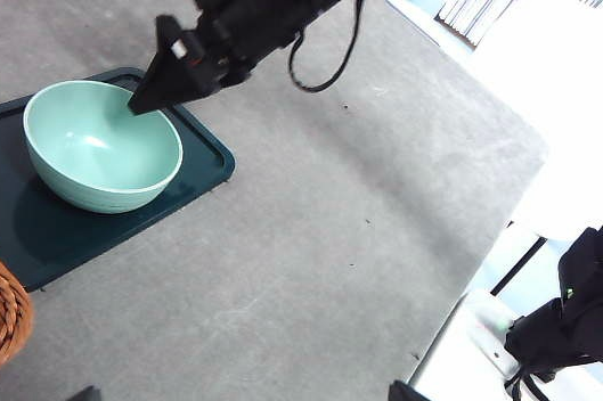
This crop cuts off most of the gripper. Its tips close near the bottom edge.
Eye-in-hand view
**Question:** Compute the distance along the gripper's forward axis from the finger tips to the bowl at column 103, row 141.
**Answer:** around 0.376 m

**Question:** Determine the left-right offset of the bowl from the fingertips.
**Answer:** 0.131 m left

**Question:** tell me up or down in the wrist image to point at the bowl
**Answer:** up

